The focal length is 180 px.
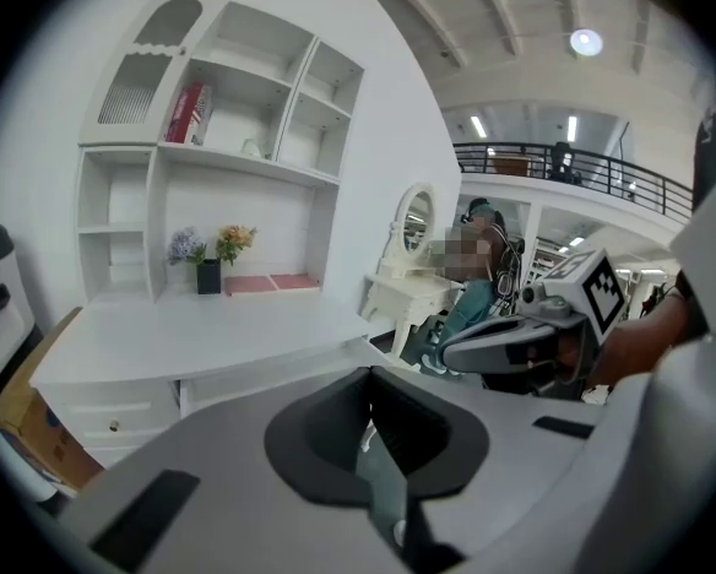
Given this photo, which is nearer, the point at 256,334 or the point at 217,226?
the point at 256,334

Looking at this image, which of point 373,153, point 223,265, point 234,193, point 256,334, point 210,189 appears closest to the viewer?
point 256,334

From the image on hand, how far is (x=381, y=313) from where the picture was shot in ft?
4.43

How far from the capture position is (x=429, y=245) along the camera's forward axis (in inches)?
70.98

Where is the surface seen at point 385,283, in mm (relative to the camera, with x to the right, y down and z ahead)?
(196, -22, 1305)

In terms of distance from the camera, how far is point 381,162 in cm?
115.9

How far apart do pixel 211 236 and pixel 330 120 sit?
77.1 centimetres

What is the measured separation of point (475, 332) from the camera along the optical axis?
0.17 meters

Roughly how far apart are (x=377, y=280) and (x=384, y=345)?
2.967 feet

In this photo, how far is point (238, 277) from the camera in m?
0.81

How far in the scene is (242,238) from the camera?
0.62 meters

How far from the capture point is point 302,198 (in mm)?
912

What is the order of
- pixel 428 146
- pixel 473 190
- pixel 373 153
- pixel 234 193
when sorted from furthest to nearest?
1. pixel 473 190
2. pixel 428 146
3. pixel 373 153
4. pixel 234 193

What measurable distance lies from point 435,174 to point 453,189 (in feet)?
1.66

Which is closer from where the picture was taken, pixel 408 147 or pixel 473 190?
pixel 408 147

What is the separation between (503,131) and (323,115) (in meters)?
4.81

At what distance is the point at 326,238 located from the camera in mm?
860

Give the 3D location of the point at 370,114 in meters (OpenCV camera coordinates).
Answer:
(0.069, -1.148, 0.953)

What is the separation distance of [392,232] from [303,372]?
4.053ft

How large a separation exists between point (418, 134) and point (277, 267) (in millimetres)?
1597

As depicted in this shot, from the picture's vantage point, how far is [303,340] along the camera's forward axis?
0.51 meters

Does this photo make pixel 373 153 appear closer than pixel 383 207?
Yes

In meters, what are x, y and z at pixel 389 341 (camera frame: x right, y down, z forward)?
(0.345, 0.613, 2.002)
